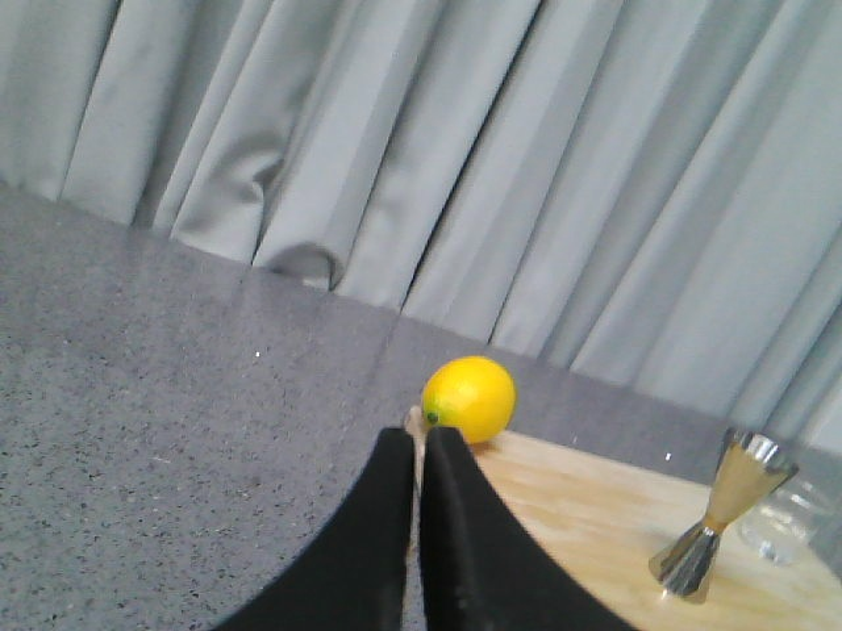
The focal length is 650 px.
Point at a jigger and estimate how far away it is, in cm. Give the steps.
Pixel: (753, 467)
Opposite edges: (665, 587), (770, 439)
Apparent size = sqrt((770 - 665)^2 + (587 - 439)^2) = 181 px
Physical size ≈ 12.2 cm
Depth = focal length * physical size / apparent size = 650 * 12.2 / 181 = 43.8 cm
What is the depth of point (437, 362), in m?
0.687
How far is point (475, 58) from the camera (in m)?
0.683
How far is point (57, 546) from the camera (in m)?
0.309
